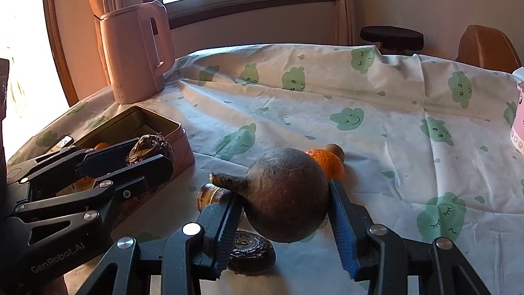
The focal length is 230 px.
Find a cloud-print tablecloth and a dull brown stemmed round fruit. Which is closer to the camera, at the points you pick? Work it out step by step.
Cloud-print tablecloth: at (392, 129), depth ≈ 27.3 cm
Dull brown stemmed round fruit: at (288, 200), depth ≈ 9.5 cm
Depths: 9.5 < 27.3
Closer to the camera: dull brown stemmed round fruit
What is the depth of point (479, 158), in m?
0.200
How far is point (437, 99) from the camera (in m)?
0.296
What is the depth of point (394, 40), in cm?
169.6
